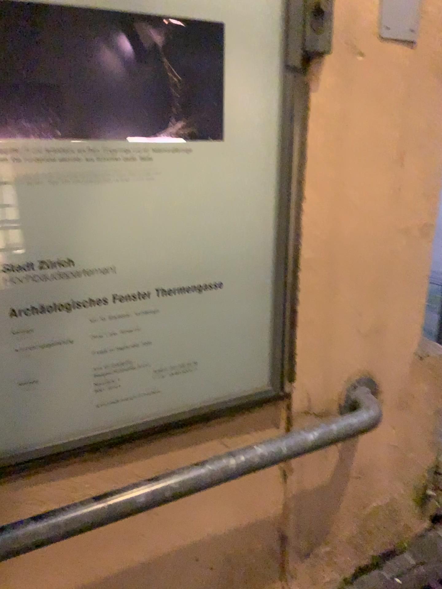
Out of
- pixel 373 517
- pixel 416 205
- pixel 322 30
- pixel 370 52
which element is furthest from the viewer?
pixel 373 517

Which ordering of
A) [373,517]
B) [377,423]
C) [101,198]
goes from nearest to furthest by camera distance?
[101,198], [377,423], [373,517]

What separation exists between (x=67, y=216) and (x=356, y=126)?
491 millimetres

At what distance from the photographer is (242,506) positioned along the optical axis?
3.08 feet

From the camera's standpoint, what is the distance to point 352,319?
93 cm

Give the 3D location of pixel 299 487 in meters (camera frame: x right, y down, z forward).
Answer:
(0.16, 0.40, 0.99)

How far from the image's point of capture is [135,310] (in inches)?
28.4

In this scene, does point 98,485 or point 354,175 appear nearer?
point 98,485

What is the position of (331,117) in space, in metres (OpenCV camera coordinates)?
(0.18, -0.27, 0.78)

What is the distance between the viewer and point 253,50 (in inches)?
27.4

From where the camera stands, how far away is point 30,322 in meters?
0.66

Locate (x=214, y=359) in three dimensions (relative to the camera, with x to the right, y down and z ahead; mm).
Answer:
(-10, 117, 809)

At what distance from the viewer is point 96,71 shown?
0.83 meters

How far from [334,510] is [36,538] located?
65cm

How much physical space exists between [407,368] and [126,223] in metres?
0.69

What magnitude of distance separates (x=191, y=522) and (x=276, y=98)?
74 centimetres

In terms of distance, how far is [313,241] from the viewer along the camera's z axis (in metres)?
0.83

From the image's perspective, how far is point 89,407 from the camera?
73 cm

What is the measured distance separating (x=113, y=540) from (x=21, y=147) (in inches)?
25.0

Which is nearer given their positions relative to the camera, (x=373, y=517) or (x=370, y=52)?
(x=370, y=52)

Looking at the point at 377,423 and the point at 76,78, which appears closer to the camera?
the point at 76,78

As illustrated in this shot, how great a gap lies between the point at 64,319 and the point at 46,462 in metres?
0.22

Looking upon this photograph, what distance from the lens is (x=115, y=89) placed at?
848mm
